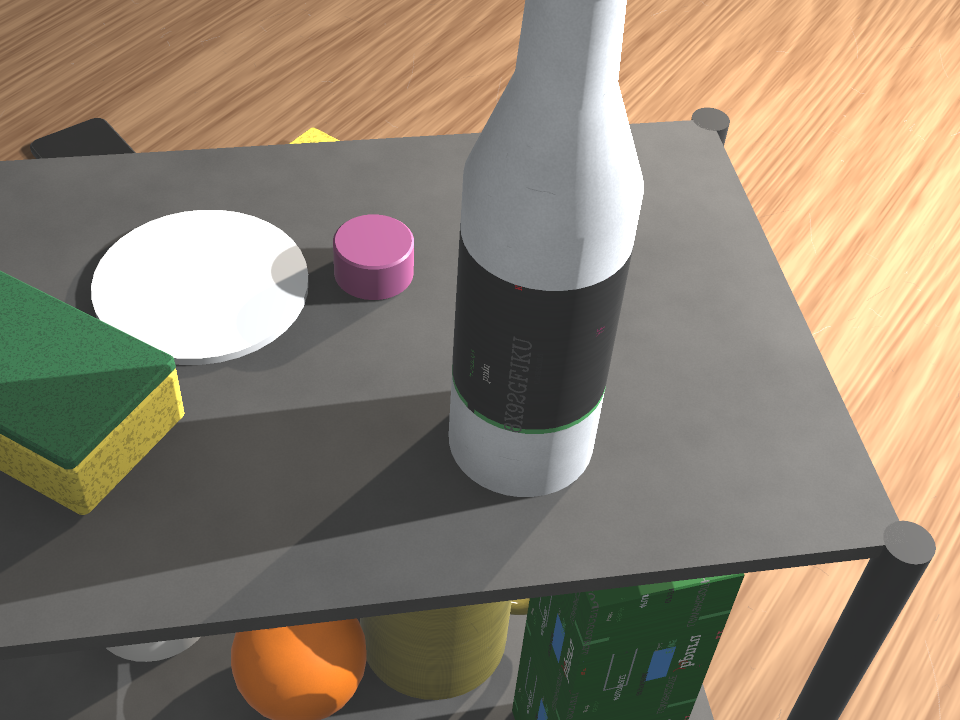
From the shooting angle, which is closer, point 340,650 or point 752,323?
point 752,323

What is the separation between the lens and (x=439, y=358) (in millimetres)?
541

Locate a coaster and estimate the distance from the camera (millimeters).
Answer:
(202,285), 557 millimeters

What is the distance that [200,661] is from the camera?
760mm

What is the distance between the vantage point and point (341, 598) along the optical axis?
458mm

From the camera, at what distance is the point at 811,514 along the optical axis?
49.6 centimetres

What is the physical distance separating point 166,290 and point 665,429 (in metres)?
0.228

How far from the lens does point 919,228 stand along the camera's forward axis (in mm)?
1084

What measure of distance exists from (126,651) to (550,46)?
20.80 inches

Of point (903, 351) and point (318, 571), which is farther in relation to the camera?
point (903, 351)

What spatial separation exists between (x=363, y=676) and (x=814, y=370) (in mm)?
358

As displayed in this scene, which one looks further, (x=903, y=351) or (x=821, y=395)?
(x=903, y=351)

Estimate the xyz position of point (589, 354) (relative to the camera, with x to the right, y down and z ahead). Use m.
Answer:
(0.039, -0.002, 0.440)

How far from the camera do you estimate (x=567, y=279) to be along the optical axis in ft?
1.330

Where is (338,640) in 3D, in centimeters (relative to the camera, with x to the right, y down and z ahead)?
(-8.0, 15.8, 70.1)

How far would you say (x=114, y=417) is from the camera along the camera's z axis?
0.465 meters

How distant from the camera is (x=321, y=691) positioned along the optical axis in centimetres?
69.4

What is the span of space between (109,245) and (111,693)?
1.002 ft
